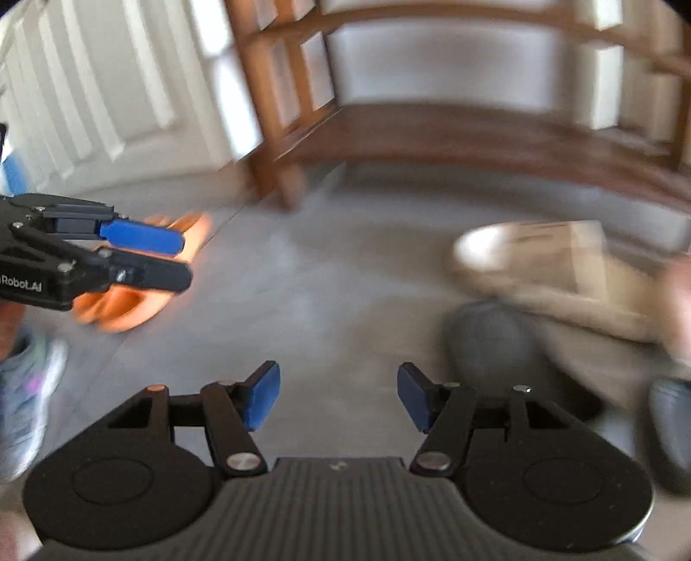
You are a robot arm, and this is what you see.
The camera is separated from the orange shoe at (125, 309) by 40.0 centimetres.
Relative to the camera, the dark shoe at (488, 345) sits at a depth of 28.6 centimetres.
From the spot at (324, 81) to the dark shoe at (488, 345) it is 64.0 centimetres.
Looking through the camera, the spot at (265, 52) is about 36.9 centimetres away.
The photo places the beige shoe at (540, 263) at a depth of 28.0 centimetres.
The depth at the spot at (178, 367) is 33.5 centimetres.
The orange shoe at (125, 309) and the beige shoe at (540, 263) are 53.6 centimetres apart.
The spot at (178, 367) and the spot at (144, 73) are 49.7 centimetres apart.
